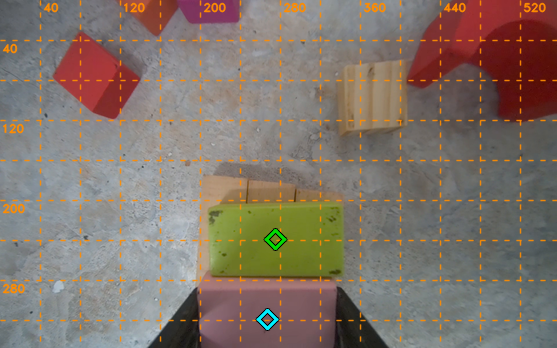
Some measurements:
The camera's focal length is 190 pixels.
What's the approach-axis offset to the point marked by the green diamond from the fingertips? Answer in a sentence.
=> To be level with the point marked by the green diamond, the gripper must still advance 6mm.
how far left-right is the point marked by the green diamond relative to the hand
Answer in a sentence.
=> The horizontal offset in the image from the tool tip to the point marked by the green diamond is 4mm to the right.
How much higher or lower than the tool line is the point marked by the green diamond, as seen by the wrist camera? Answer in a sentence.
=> Measured in the wrist cam image, the point marked by the green diamond's vertical distance from the end effector's aim line is 29mm up.
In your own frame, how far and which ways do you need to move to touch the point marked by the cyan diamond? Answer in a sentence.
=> The end effector reaches the point marked by the cyan diamond with its fingertips after moving 0mm to the right, 0mm down and 9mm back.
